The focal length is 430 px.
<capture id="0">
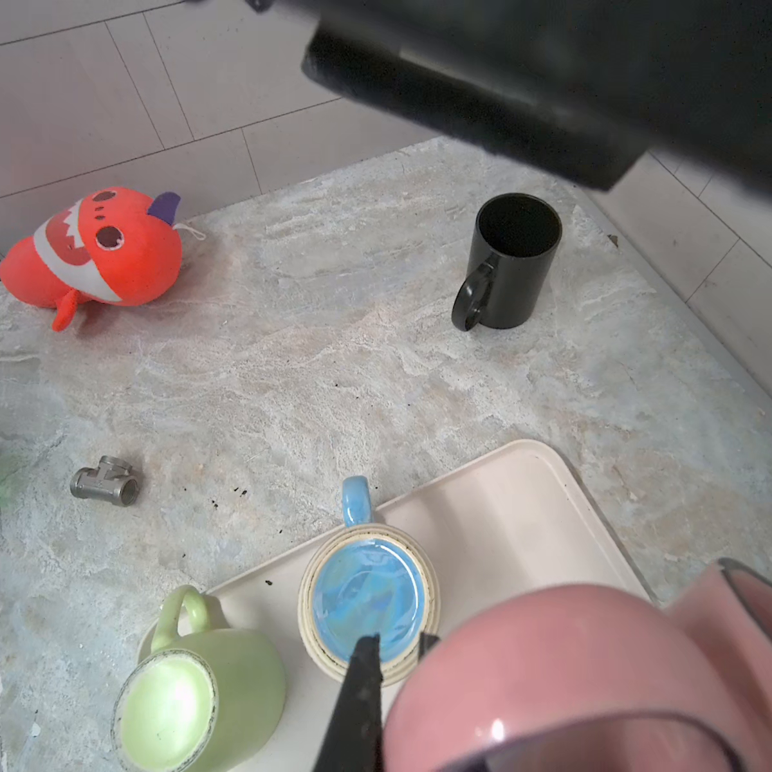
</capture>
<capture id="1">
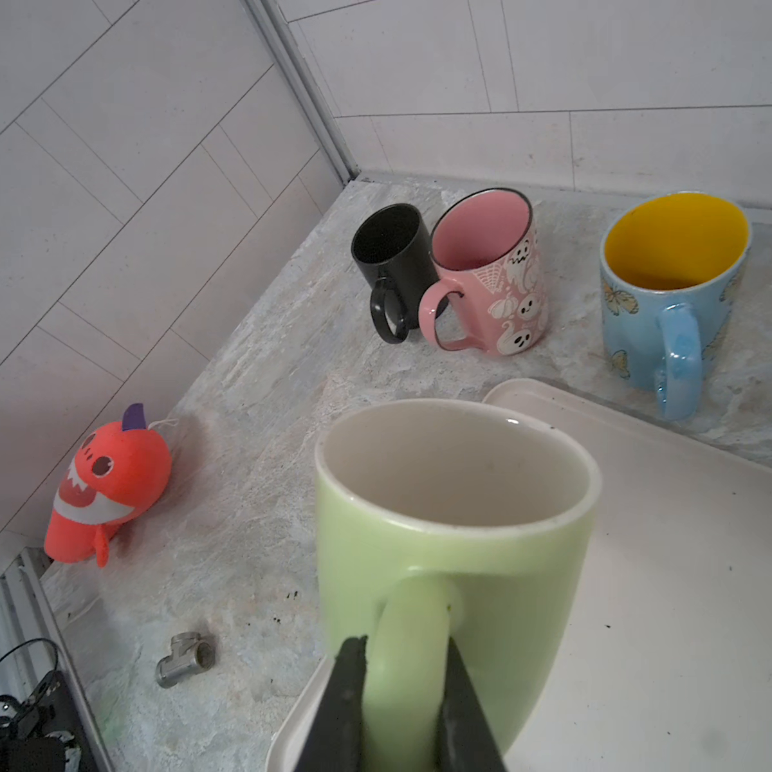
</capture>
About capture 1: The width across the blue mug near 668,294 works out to 83 millimeters.
